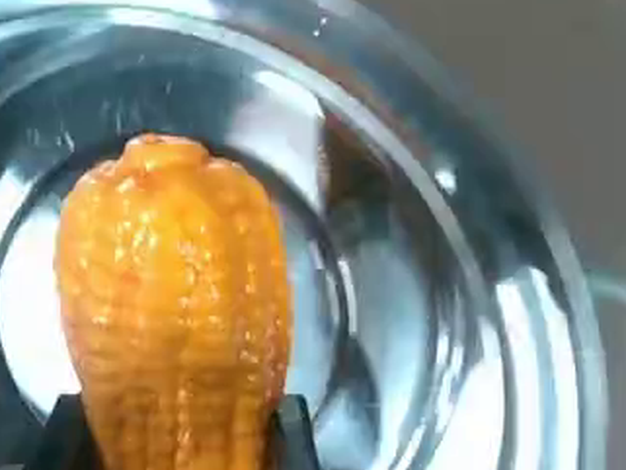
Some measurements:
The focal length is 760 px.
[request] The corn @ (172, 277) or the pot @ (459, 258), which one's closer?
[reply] corn
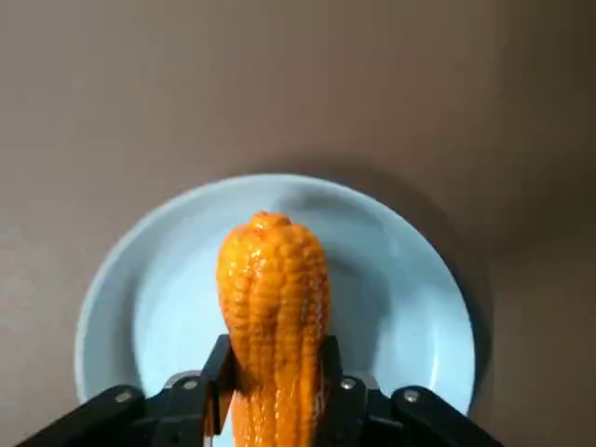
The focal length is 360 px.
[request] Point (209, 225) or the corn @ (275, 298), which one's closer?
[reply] corn @ (275, 298)
